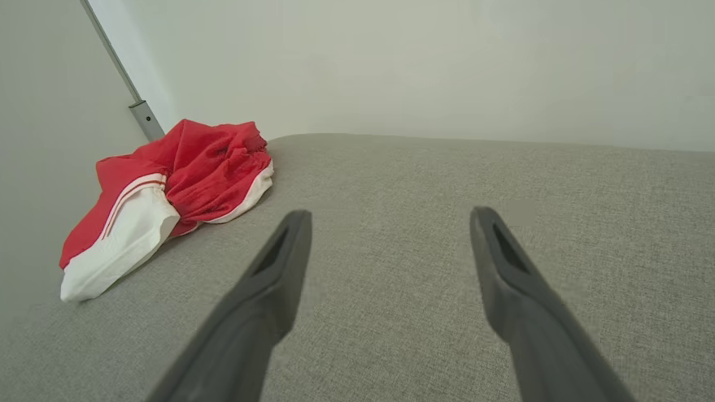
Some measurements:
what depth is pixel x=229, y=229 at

0.401 metres

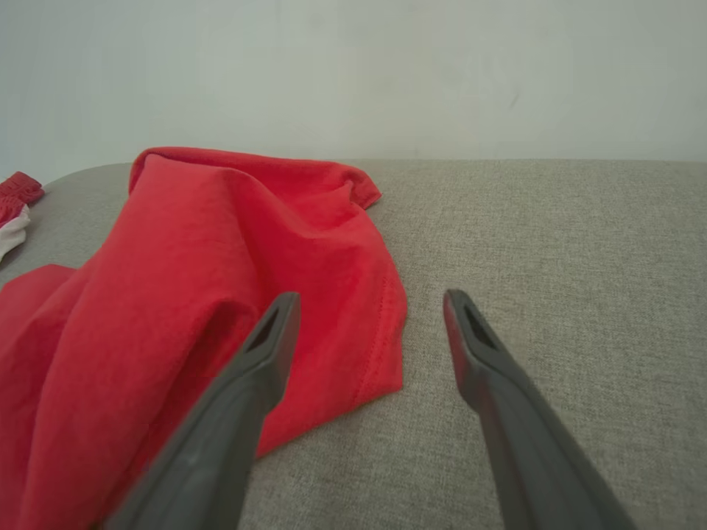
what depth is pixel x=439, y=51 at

0.368 metres

